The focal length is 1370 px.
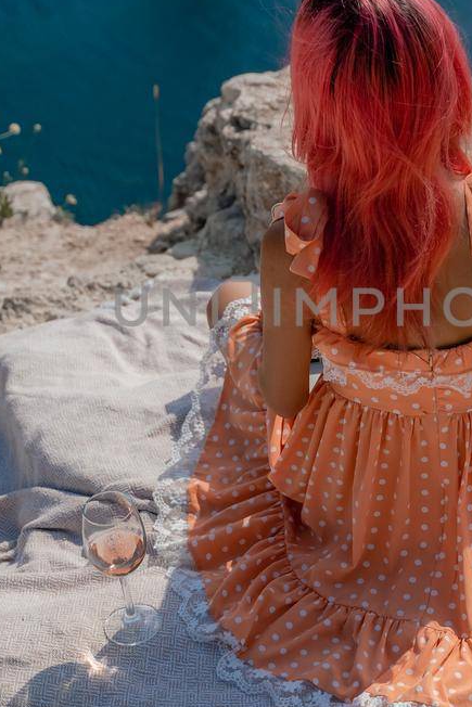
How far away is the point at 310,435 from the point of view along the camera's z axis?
3629 millimetres

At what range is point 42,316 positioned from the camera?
548 centimetres

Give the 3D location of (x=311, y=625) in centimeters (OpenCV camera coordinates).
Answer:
(20, 69, 352)

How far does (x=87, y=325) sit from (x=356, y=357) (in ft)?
5.71

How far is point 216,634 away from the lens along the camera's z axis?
354 cm

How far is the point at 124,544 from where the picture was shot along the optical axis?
3706 millimetres

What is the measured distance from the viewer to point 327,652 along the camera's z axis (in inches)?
136

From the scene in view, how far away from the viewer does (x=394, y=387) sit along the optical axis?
3.40 meters

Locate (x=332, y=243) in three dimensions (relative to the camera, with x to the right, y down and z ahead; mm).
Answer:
(225, -257, 3175)

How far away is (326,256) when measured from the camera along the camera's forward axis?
10.5ft

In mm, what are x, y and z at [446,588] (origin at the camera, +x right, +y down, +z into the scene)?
(539, 600, 3487)

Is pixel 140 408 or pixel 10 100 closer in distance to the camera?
pixel 140 408

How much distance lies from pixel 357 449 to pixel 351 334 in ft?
1.18

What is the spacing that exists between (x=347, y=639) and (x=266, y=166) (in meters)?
2.49

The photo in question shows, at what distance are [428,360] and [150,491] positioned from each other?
3.55ft

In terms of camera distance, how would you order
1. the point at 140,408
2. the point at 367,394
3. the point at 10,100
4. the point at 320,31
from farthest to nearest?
the point at 10,100 > the point at 140,408 > the point at 367,394 > the point at 320,31

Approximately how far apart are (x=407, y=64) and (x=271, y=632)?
1.49 m

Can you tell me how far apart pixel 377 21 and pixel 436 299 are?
0.71 meters

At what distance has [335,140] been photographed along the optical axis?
3.04 m

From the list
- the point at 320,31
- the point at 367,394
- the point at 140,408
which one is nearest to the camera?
the point at 320,31

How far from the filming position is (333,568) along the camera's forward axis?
3.59 meters

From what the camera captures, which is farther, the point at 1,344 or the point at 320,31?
the point at 1,344

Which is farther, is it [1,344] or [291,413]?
[1,344]
